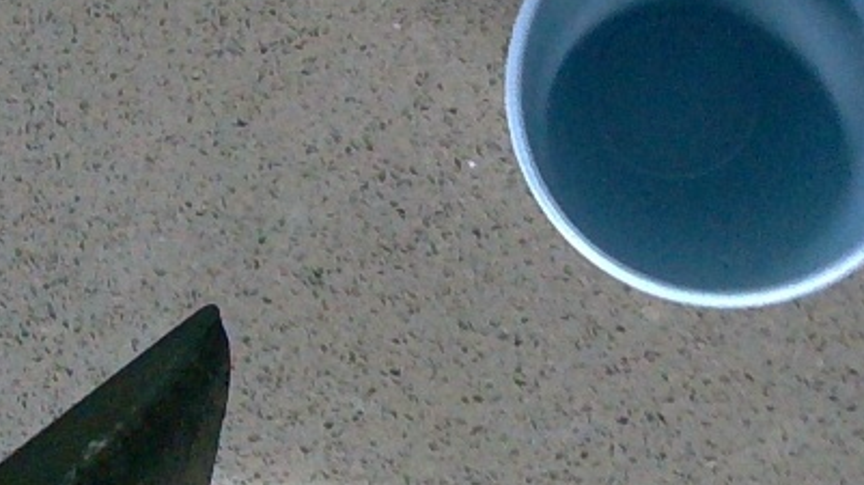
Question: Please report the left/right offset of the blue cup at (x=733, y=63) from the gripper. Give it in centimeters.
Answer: 6.1 centimeters to the right.

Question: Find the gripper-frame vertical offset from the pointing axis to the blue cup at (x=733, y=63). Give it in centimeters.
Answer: 3.2 centimeters down.

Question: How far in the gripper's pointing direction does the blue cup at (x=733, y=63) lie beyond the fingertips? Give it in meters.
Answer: About 0.153 meters.

